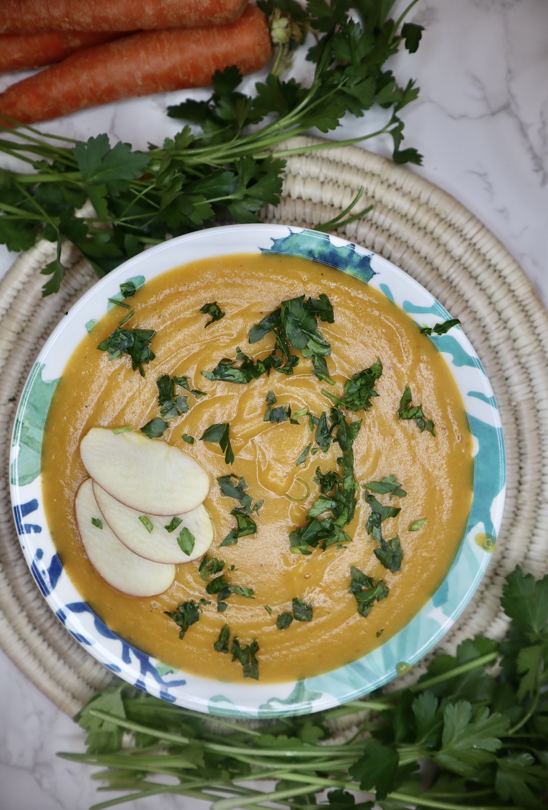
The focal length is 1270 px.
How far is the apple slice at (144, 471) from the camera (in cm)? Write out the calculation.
Opposite edges: (79, 445), (208, 493)
Physical size ≈ 6.4 cm
Size in the image = √((208 − 79)² + (493 − 445)²) = 138 px
Depth = focal length × physical size ÷ size in the image = 1270 × 6.4 ÷ 138 = 58.9 cm
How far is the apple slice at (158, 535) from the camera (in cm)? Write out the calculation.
Opposite edges: (98, 508), (213, 532)
Physical size ≈ 5.5 cm
Size in the image = √((213 − 98)² + (532 − 508)²) = 117 px
Depth = focal length × physical size ÷ size in the image = 1270 × 5.5 ÷ 117 = 59.7 cm
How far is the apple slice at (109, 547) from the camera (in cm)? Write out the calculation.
Opposite edges: (76, 494), (168, 588)
Physical size ≈ 6.2 cm
Size in the image = √((168 − 76)² + (588 − 494)²) = 132 px
Depth = focal length × physical size ÷ size in the image = 1270 × 6.2 ÷ 132 = 59.7 cm
